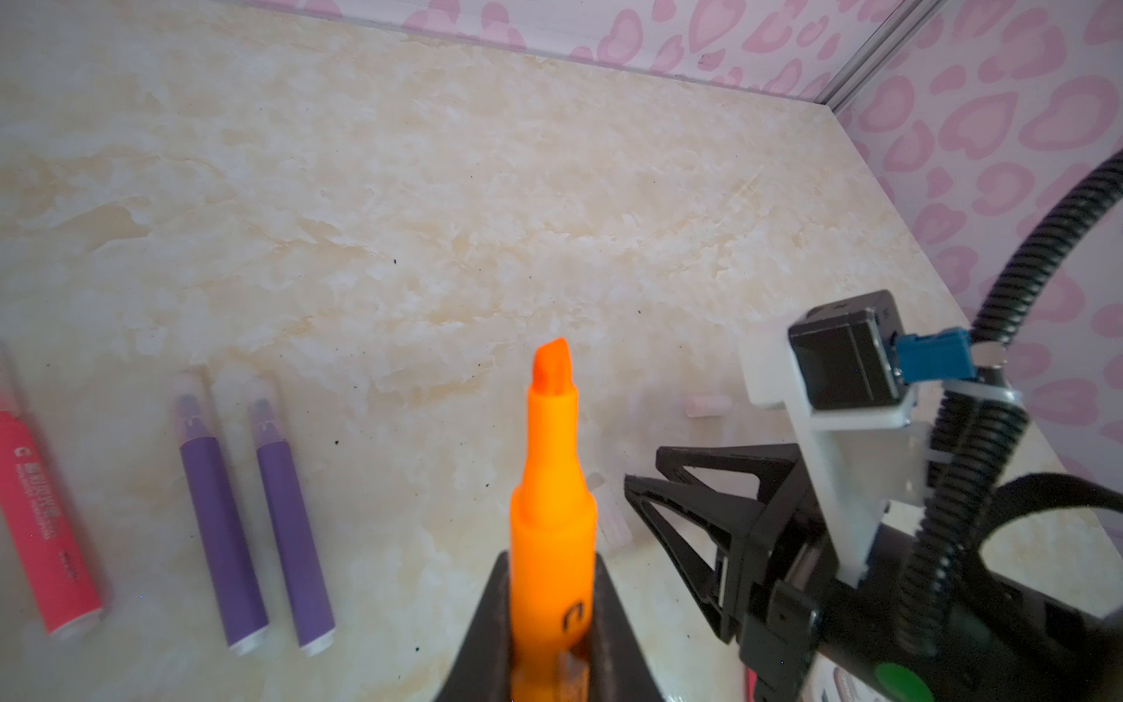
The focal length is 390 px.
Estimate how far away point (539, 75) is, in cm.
42.7
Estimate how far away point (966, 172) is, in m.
0.531
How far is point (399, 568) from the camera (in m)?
0.215
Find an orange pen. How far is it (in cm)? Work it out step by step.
Pixel: (563, 576)
Edge pixels: (510, 520), (596, 520)
Apparent size = 596 - 510 = 86 px
Real size: about 1.4 cm
Depth = focal length * real size / apparent size = 390 * 1.4 / 86 = 6.3 cm
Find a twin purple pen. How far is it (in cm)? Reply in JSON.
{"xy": [243, 615], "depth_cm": 17.9}
